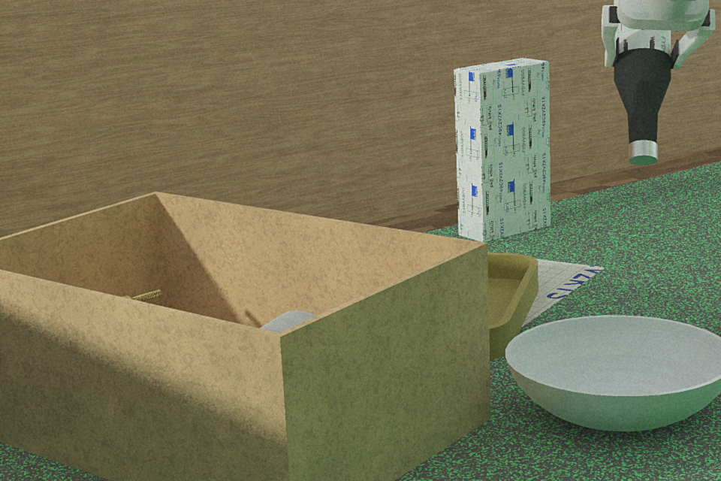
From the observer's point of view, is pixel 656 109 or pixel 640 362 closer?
pixel 640 362

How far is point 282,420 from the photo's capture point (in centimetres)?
71.2

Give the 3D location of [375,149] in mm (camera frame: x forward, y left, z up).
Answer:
(4437, -48, 299)

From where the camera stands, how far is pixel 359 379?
0.759 meters

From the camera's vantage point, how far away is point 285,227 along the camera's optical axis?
94.7 cm

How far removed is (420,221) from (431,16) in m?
0.679

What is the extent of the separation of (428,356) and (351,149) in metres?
3.594

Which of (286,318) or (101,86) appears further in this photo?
(101,86)

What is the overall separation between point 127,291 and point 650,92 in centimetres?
65.6

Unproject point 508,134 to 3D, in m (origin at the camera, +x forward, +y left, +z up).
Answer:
(1.272, -0.140, 0.100)

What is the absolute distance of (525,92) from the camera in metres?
1.274

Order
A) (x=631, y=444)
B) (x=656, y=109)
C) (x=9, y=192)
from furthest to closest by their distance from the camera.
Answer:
(x=9, y=192) → (x=656, y=109) → (x=631, y=444)

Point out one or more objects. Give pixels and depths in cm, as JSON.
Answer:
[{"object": "box", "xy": [502, 148], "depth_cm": 127.2}, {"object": "bottle", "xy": [642, 86], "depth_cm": 141.4}]

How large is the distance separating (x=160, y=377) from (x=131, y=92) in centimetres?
324.5

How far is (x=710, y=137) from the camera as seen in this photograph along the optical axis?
17.409 feet

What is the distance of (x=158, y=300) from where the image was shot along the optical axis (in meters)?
1.040

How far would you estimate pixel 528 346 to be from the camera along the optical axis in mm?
915

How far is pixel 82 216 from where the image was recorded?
38.07 inches
